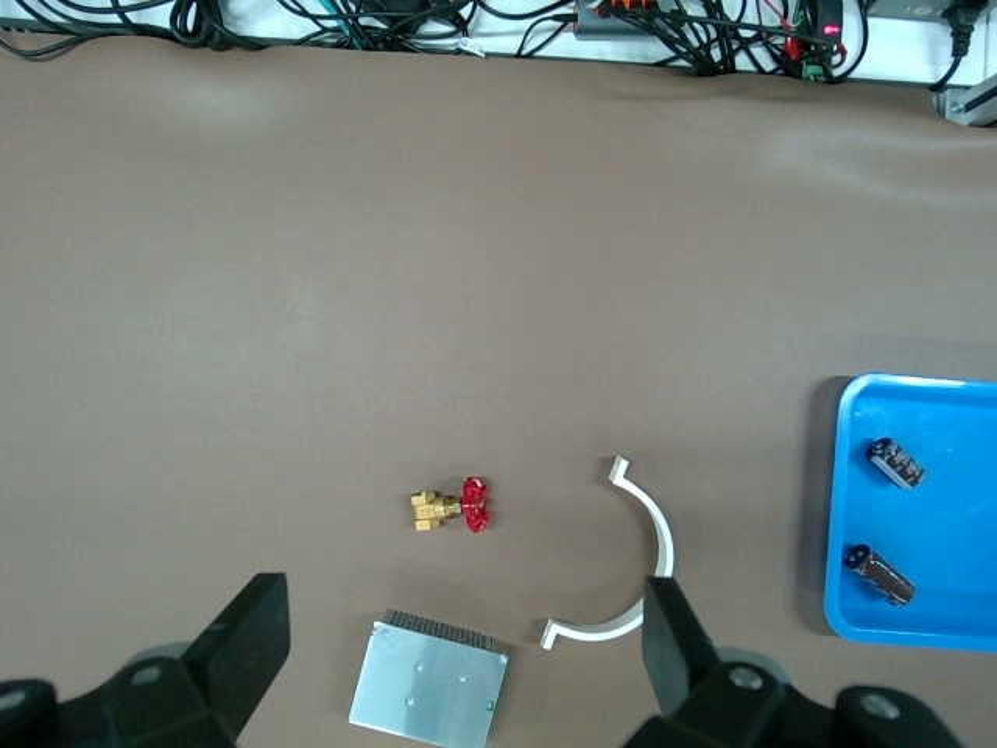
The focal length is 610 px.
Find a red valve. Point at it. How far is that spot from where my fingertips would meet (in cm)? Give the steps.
Where the fingertips would meet: pixel (465, 608), depth ≈ 16.4 cm
Red valve: pixel (475, 499), depth ≈ 56.0 cm
Ahead = object depth - fingertip depth = 56.0 - 16.4 = 39.6 cm
Right of the fingertips ≈ -1.5 cm
Down from the fingertips ≈ 4.8 cm
Straight-line distance = √(ahead² + right² + down²) = √(39.6² + (-1.5)² + 4.8²) = 39.9 cm
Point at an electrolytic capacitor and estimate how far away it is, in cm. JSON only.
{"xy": [863, 560], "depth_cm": 58.7}
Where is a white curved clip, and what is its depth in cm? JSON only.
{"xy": [555, 631], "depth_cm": 57.8}
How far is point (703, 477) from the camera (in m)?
0.61
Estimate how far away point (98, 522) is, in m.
0.59
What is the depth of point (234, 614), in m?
0.13
